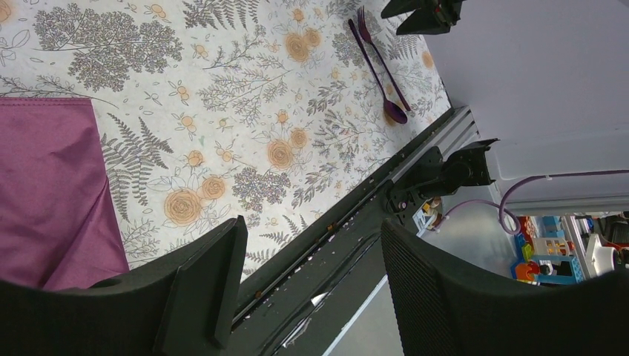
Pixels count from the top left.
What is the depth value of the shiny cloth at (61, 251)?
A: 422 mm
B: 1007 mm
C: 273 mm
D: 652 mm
C

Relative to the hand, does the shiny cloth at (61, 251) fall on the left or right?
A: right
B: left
B

